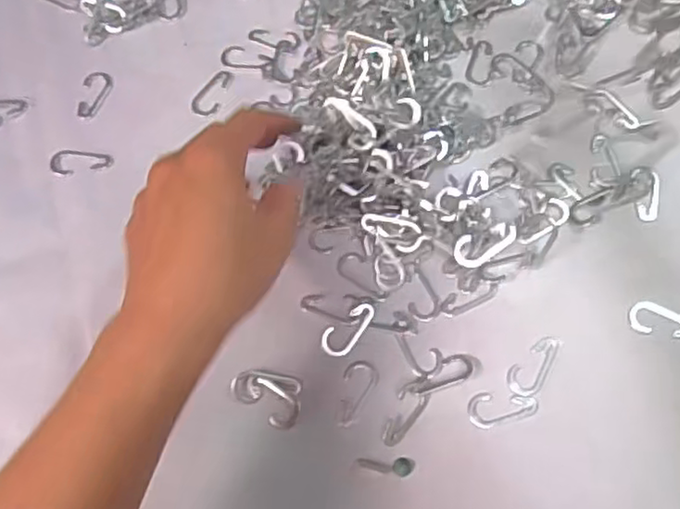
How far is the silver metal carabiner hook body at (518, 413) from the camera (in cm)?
35.7
